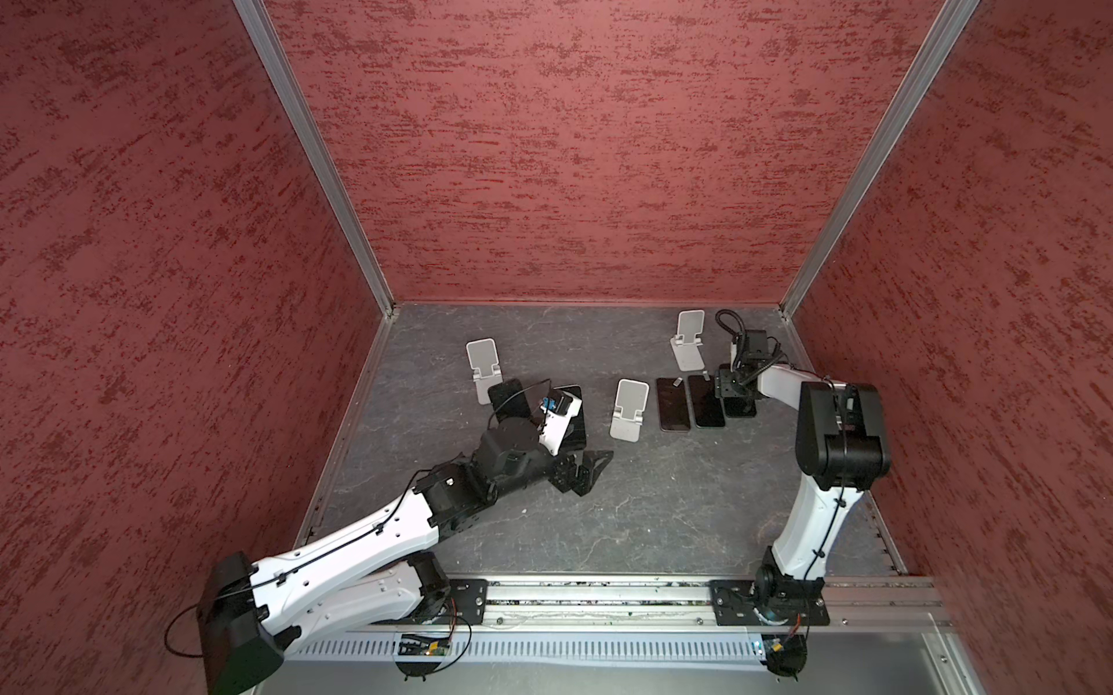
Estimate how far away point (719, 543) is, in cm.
82.8
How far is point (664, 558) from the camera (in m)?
0.811
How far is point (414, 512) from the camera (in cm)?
50.5
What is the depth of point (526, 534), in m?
0.836
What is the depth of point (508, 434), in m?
0.541
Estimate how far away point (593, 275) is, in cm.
118.1
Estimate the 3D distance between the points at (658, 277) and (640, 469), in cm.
54.3
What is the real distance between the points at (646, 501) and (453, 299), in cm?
79.4
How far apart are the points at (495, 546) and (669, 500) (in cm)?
36.4
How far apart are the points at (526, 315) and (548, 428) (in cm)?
63.1
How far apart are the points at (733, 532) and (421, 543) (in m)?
0.624
